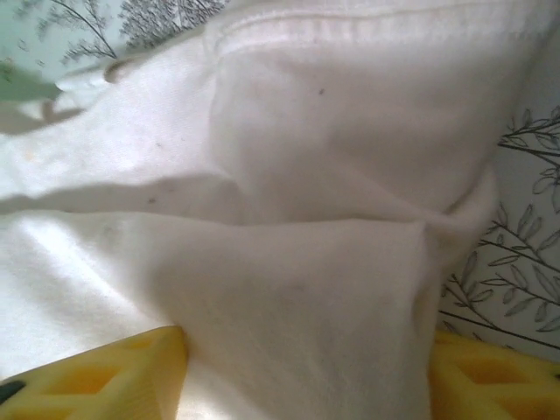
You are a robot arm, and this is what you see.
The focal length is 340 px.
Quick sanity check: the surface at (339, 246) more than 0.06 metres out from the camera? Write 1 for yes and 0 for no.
1
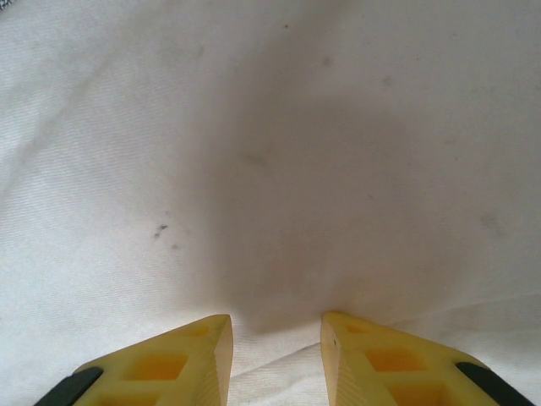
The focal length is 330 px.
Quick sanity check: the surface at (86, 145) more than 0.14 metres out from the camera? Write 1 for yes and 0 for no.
0
